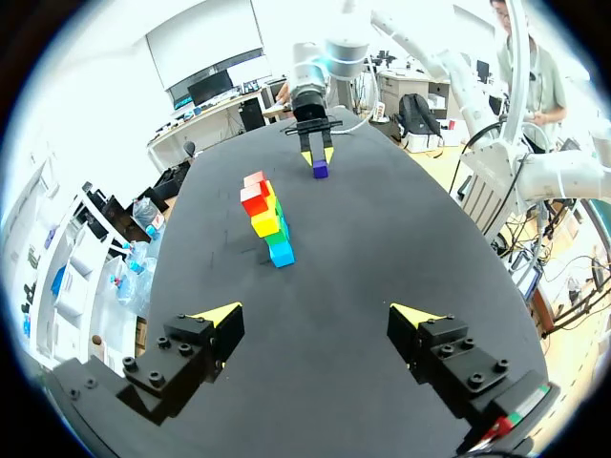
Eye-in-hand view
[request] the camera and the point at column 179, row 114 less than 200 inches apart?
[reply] yes
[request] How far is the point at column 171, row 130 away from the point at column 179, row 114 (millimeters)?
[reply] 758
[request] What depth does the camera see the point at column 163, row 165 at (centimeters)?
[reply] 232.7
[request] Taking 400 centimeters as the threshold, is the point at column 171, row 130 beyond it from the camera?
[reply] no
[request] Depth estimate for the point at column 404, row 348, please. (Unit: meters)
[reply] 0.081
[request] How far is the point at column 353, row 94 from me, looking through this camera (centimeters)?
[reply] 228.2
